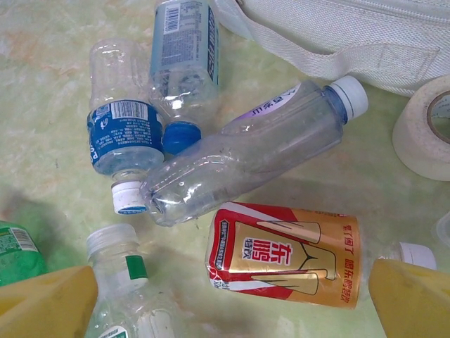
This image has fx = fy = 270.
Determine where the green bottle lies with respect to the gripper's fingertips, reporting x, y, z in cm with camera axes x forward, y left, z up. -> 14.7, 18.3, -4.6
How would the fingertips need to move, in cm along the camera axes x forward, y left, z up, to reach the tape roll? Give x, y, z. -> 8.7, -12.7, 5.8
